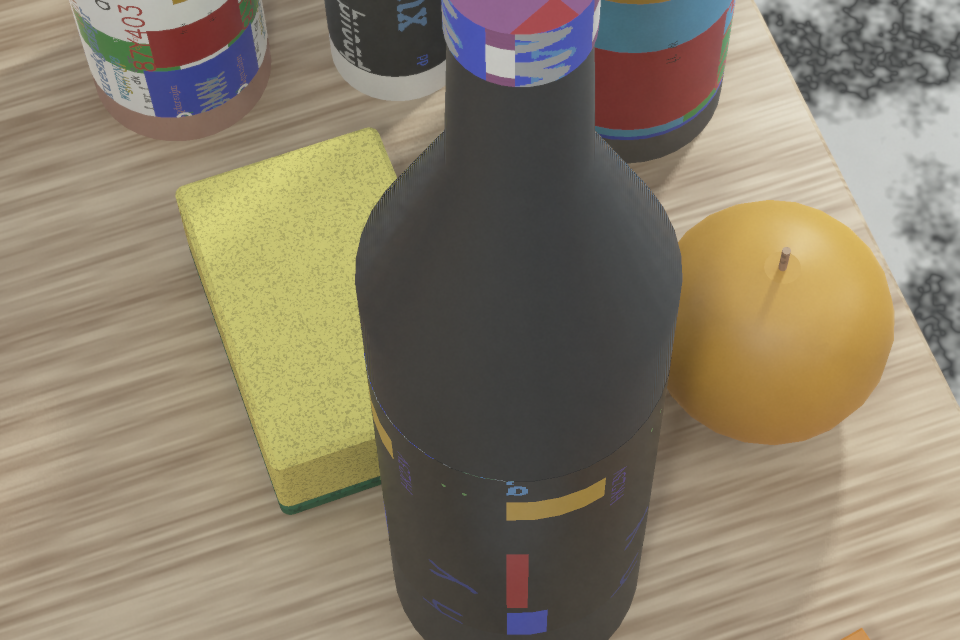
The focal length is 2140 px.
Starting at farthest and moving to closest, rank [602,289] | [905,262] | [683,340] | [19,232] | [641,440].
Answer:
[905,262] > [19,232] > [683,340] > [641,440] > [602,289]

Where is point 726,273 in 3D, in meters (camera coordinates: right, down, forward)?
(0.073, -0.014, 0.631)

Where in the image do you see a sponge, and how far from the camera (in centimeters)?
[295,306], 66.1 centimeters

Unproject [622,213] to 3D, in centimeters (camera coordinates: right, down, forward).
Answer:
(3.1, -2.3, 46.3)

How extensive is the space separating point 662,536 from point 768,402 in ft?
0.202

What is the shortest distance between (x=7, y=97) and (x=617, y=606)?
284mm

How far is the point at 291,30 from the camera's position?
755 mm

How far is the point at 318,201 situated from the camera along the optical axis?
678 mm

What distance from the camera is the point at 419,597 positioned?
61.8 centimetres

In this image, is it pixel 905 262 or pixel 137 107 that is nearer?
pixel 137 107

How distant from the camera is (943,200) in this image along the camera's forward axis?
1509 millimetres

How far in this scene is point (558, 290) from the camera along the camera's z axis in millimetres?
458

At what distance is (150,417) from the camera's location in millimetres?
686

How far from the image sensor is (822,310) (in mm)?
626

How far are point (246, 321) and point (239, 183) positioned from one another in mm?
50

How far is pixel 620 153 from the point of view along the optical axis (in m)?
0.722

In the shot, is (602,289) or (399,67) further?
(399,67)
